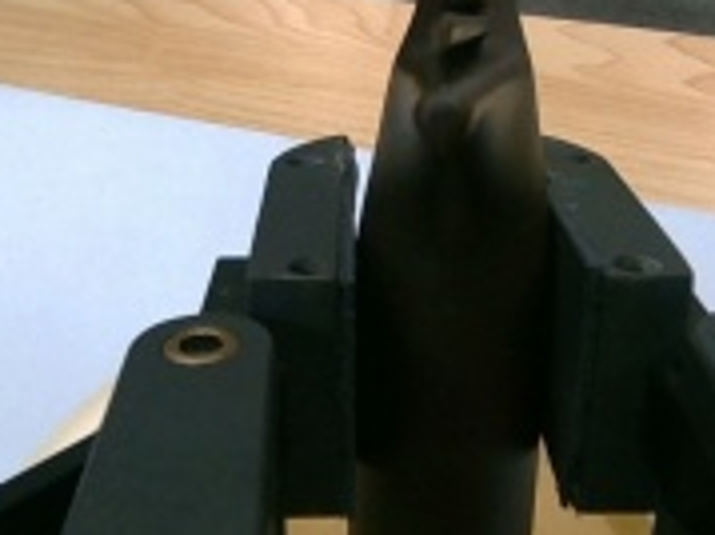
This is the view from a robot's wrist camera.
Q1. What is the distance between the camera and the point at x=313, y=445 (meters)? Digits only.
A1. 0.084

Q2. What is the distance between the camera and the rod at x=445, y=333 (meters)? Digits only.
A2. 0.087

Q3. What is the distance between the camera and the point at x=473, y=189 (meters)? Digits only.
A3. 0.084

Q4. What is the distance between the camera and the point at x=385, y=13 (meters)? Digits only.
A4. 0.348

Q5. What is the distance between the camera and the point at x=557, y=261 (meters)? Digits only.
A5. 0.089

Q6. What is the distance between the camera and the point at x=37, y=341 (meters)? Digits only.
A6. 0.254

